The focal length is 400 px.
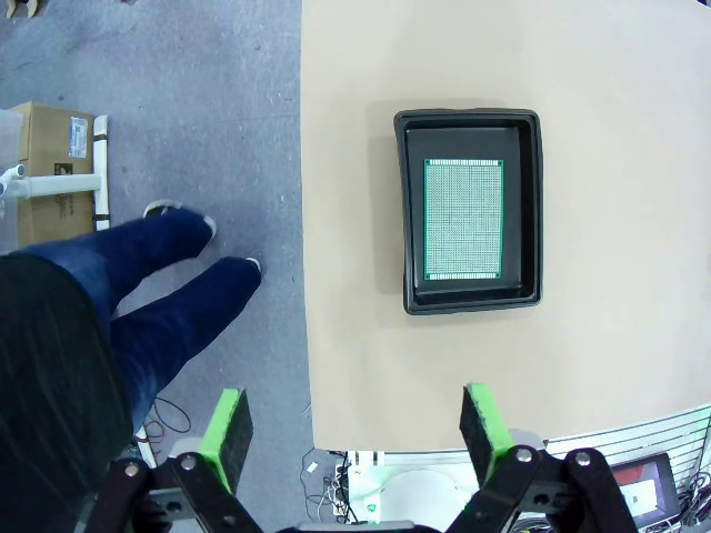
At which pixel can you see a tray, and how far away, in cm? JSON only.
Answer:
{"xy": [472, 303], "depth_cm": 37.9}

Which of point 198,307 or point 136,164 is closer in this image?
point 198,307

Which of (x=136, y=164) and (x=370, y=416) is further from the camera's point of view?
(x=136, y=164)

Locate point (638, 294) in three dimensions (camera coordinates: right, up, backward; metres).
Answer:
(0.337, -0.028, -0.394)

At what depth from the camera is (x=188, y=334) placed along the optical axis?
0.860 m

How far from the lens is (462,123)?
1.152 ft

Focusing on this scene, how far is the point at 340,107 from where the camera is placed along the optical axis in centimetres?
36.7

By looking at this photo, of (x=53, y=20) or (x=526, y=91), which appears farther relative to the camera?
(x=53, y=20)

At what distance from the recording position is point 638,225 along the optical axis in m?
0.377

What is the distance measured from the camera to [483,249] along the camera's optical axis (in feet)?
1.277

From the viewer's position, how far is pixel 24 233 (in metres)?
0.983

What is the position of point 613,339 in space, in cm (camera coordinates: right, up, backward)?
(31.1, -8.2, -40.8)

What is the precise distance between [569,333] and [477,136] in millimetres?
243

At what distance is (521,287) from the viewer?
38.7 centimetres

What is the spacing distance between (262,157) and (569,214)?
1.052 metres

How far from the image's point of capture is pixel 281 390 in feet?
4.663

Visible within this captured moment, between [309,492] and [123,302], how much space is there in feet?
3.616

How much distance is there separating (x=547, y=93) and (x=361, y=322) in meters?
0.311
